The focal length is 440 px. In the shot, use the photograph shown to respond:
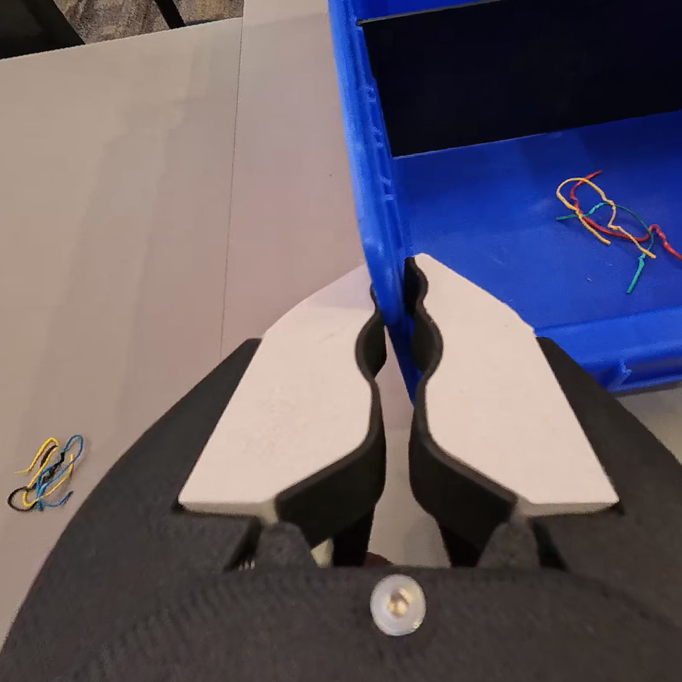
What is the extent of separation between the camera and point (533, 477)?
6.5 centimetres

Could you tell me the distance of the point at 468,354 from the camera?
87mm

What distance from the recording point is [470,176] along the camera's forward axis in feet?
0.697

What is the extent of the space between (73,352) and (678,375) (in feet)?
1.060

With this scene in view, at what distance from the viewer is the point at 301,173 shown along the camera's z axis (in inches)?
9.90

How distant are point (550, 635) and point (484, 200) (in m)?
0.194

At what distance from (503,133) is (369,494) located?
0.208 m

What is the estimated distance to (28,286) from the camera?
1.101 feet

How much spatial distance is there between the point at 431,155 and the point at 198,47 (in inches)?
13.03

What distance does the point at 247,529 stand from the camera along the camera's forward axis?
2.58 inches

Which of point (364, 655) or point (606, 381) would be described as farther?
point (606, 381)

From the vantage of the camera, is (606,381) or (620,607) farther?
(606,381)

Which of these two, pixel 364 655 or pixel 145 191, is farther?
pixel 145 191

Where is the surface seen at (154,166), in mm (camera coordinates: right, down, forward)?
(-145, -141, 363)

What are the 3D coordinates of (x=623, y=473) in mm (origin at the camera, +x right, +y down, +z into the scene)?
(43, 20, 64)

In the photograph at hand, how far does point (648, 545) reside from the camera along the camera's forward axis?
0.056 meters

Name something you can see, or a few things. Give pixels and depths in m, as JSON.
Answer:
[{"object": "black divider", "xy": [586, 59], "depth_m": 0.175}, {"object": "grey table", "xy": [47, 229], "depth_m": 0.357}]

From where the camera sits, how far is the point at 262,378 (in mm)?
88
